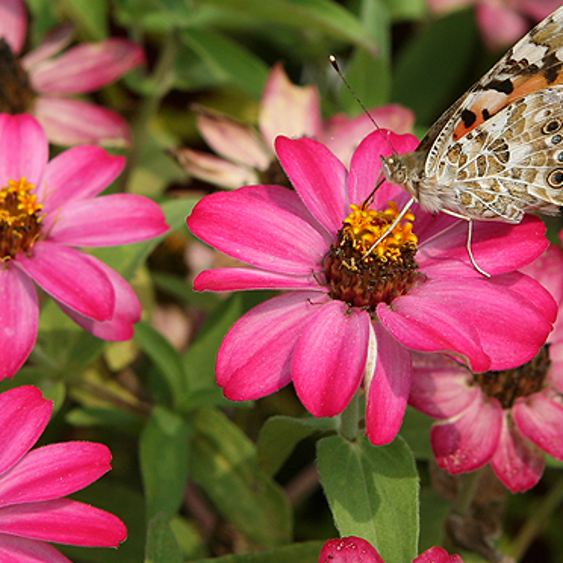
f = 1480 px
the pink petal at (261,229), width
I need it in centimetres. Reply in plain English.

Around 1.1 centimeters across.

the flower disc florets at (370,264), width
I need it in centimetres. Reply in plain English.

Around 1.3 centimeters across.

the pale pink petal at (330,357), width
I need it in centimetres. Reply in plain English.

Around 1.0 centimeters across.

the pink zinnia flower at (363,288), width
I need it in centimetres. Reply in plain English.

Around 5.2 centimeters across.

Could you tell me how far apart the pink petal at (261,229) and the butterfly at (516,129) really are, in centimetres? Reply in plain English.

Roughly 4.3 centimeters in a straight line.

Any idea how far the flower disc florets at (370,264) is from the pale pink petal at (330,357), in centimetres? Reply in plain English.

Approximately 1.7 centimeters.

